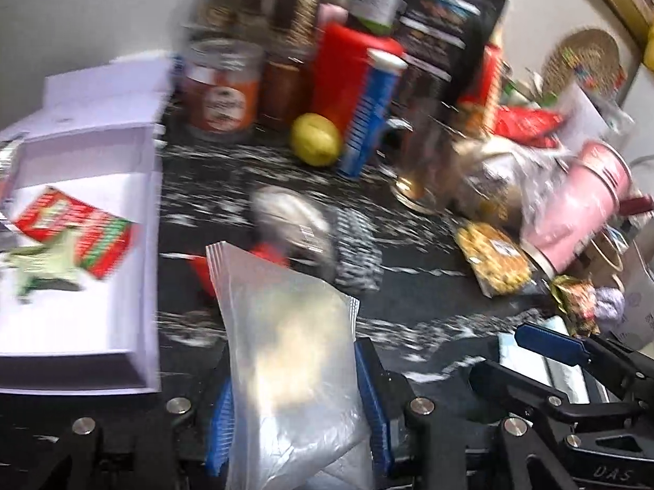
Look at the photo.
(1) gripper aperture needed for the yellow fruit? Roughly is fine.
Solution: 5 cm
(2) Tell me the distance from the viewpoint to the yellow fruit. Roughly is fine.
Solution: 32 cm
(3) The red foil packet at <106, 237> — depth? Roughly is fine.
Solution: 22 cm
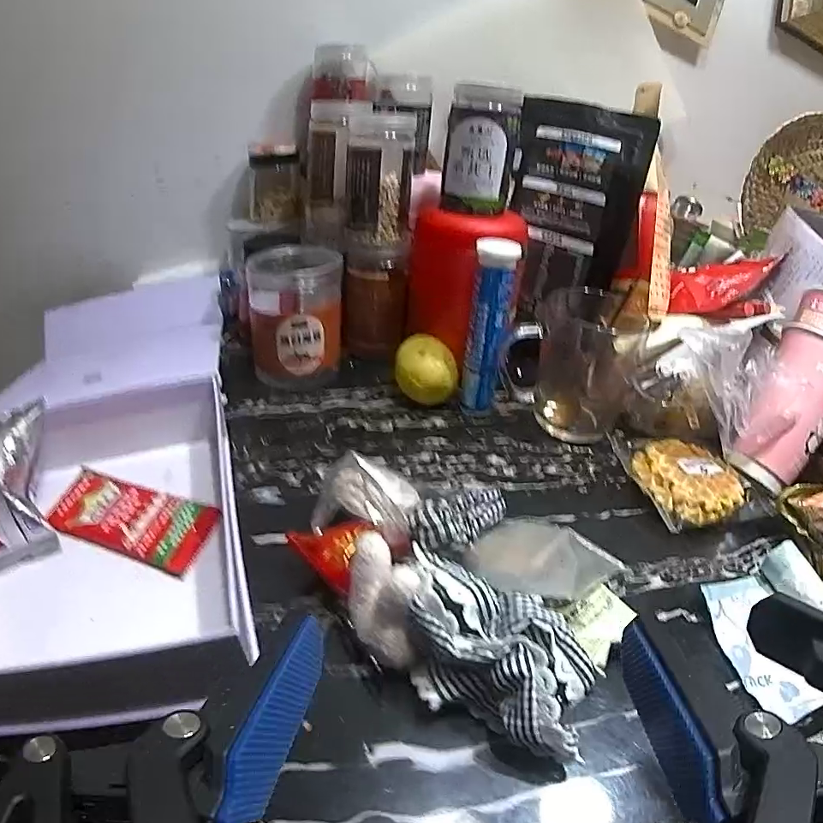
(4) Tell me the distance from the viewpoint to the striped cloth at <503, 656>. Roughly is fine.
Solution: 22 cm
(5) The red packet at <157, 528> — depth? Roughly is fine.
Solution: 29 cm
